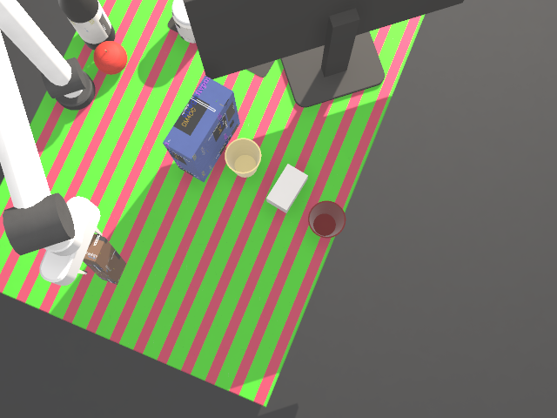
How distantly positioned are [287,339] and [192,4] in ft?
2.448

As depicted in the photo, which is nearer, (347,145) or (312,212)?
(312,212)

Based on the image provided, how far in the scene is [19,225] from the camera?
37.25 inches

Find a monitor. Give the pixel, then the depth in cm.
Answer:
(298, 30), 134.6 cm

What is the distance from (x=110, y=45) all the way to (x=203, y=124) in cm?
36.4

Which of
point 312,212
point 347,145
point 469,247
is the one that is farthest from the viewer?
point 469,247

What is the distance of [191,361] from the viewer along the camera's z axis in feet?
4.892

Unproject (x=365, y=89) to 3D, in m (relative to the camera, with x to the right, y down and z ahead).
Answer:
(0.204, -0.280, 1.593)

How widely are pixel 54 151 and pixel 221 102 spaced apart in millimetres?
464

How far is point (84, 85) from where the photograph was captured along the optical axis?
1507 mm

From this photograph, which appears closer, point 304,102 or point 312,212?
point 312,212

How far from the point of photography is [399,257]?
90.76 inches

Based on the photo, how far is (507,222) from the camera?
232.3 cm

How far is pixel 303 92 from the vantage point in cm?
157.9

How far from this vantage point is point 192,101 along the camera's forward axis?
1356 millimetres

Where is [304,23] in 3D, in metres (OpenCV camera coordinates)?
(0.050, -0.360, 1.326)

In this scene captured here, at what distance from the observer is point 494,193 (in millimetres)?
2340

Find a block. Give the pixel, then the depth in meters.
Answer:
[286, 188], 1.511 meters

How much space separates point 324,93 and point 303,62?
9.0 cm
